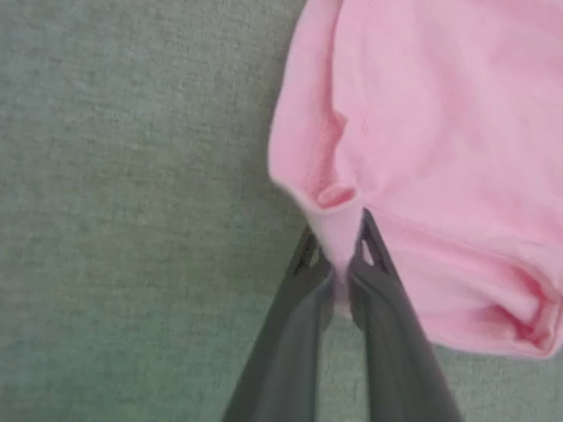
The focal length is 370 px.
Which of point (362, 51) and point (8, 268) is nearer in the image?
point (8, 268)

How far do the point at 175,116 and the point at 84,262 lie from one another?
0.048 metres

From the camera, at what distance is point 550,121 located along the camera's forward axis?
0.154 metres

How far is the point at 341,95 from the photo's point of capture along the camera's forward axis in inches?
4.99

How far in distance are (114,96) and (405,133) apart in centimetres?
9.6

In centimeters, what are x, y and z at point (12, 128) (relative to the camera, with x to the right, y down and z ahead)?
(-7.1, -2.2, 10.6)

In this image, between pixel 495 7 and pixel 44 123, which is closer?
pixel 44 123

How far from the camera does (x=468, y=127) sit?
0.140m

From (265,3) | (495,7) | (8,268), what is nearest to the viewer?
(8,268)

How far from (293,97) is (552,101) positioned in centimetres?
12.4

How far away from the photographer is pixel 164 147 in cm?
11.5

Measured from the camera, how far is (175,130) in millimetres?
116

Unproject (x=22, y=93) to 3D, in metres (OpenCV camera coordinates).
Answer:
(-0.070, -0.032, 0.107)

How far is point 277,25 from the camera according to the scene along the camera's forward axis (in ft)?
0.417

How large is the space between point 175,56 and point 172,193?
0.139 ft

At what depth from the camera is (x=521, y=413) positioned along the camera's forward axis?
15.5 centimetres

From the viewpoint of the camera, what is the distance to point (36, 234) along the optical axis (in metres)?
0.106

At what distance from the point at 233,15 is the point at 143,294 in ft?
0.300

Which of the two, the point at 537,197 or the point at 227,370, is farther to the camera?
the point at 537,197

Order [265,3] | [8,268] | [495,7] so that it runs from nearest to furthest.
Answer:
[8,268] < [265,3] < [495,7]

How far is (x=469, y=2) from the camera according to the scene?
0.476ft

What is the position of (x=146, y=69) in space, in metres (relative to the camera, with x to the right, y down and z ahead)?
(-0.040, -0.043, 0.115)
